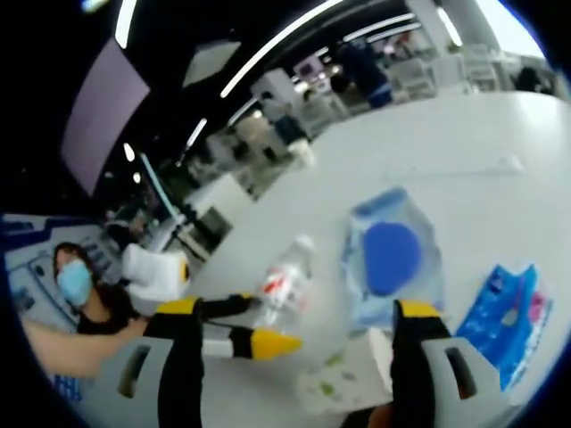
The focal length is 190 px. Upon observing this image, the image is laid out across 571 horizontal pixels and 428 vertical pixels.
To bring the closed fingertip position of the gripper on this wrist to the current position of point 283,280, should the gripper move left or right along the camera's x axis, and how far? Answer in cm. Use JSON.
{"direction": "left", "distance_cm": 2.6}

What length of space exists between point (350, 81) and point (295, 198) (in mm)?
1869

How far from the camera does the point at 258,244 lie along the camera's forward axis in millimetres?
442

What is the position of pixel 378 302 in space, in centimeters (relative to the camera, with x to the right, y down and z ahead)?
(9.3, 9.5, 18.2)

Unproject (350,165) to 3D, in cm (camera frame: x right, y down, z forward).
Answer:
(14.7, -13.9, 47.5)

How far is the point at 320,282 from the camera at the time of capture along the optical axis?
0.261 m

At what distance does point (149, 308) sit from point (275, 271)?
0.169m

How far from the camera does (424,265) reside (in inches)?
6.86

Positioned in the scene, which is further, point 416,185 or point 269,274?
point 416,185

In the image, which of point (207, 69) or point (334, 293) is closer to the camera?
point (334, 293)

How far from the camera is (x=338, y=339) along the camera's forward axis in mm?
180

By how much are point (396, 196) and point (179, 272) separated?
30.7cm

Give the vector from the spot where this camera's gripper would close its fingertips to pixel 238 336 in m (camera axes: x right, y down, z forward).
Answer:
(-0.064, 0.057, 0.020)

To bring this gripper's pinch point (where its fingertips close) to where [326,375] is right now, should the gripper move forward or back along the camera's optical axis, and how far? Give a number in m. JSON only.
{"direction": "back", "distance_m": 0.021}

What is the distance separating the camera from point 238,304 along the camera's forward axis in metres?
0.232

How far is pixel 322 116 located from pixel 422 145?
8.183ft

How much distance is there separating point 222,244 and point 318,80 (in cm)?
332.4

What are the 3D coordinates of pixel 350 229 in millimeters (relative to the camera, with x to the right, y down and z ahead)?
(90, 19, 301)

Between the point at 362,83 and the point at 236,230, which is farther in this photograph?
the point at 362,83

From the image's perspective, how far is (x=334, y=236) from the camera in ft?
1.038

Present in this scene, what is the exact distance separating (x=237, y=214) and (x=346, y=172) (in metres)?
1.745

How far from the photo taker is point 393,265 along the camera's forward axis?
0.200 m

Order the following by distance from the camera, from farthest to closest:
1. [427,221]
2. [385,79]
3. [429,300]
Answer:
[385,79] → [427,221] → [429,300]

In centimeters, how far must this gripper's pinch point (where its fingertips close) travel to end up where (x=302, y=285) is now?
11.7

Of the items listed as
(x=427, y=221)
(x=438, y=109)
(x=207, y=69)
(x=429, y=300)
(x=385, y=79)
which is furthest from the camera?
(x=207, y=69)

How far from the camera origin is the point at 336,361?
114 millimetres

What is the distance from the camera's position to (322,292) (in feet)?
0.801
